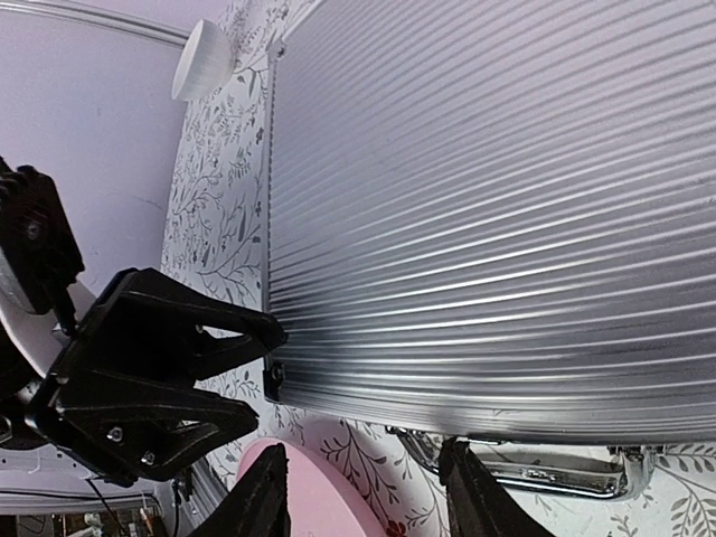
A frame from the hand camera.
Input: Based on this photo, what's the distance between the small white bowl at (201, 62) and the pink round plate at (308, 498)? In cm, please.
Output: roughly 47.8 cm
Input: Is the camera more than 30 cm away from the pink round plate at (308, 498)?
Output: no
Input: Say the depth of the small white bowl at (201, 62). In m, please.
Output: roughly 0.401 m
